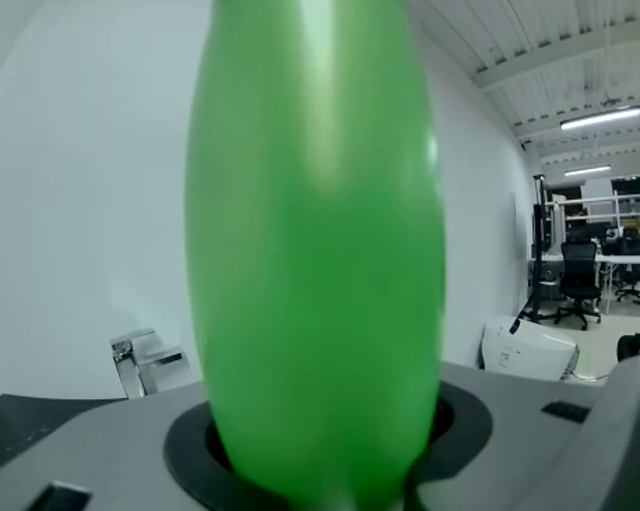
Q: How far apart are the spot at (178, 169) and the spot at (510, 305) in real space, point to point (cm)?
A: approx. 284.7 centimetres
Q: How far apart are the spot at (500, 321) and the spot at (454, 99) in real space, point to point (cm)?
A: approx. 162.7 centimetres
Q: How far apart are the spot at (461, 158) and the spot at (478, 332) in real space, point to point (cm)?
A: approx. 122.1 centimetres
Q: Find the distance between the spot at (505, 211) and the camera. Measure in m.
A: approx. 1.564 metres
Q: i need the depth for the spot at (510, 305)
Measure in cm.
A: approx. 177.2 centimetres
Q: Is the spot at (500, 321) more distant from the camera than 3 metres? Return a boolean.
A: false
